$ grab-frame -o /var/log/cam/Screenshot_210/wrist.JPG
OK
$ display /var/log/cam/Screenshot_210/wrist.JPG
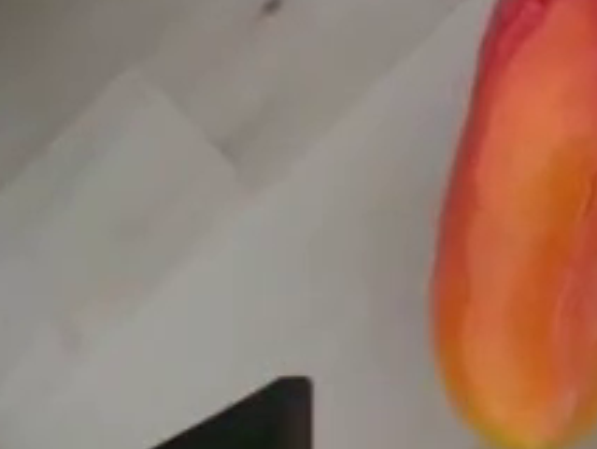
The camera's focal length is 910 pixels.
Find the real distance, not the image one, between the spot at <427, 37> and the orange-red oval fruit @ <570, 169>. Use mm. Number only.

74

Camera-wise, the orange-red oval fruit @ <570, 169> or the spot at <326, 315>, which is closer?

orange-red oval fruit @ <570, 169>

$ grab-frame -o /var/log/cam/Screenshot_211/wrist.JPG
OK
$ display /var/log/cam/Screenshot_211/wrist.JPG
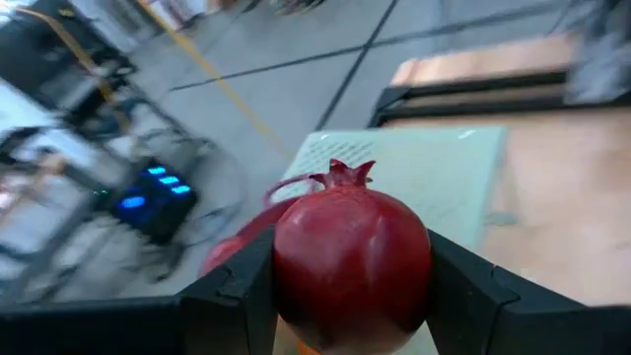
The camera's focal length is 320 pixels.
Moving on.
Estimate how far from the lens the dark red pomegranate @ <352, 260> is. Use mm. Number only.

72

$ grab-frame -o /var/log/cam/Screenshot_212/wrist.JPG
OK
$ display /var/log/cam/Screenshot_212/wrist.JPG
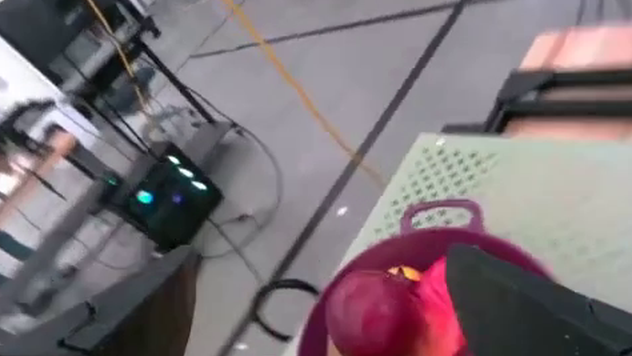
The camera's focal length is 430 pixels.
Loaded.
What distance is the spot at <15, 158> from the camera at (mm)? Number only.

2356

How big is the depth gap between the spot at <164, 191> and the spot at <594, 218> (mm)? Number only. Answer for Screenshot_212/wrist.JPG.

1980

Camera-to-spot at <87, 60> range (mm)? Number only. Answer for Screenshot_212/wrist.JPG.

2423

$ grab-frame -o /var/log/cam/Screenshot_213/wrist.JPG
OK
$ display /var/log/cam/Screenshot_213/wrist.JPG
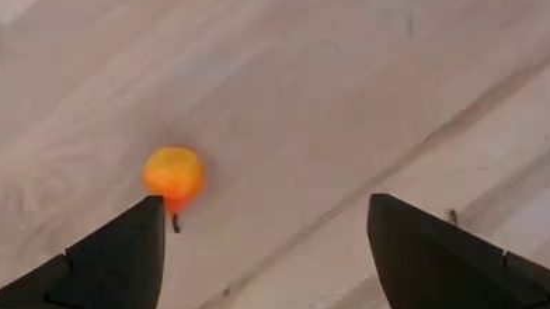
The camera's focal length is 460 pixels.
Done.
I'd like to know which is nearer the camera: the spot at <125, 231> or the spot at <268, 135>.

spot at <125, 231>

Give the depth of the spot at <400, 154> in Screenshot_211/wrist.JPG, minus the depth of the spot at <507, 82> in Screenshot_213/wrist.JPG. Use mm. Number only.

55

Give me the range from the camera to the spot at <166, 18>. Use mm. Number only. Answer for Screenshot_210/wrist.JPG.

246

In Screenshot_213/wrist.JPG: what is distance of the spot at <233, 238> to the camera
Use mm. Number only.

258

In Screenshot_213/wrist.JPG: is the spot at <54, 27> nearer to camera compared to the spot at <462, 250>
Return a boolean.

false

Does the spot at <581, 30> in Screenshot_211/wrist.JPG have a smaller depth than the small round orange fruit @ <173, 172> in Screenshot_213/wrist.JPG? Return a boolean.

false

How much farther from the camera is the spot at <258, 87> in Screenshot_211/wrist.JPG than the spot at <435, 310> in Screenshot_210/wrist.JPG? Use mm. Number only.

2908

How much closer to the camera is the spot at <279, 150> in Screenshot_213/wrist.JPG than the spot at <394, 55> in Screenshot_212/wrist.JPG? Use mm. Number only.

2253

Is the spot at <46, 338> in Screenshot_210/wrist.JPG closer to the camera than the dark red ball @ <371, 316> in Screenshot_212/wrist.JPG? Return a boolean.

false

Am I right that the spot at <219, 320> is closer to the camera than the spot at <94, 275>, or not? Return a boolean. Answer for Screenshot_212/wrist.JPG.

true

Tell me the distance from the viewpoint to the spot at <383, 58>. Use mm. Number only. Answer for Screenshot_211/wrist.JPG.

2296

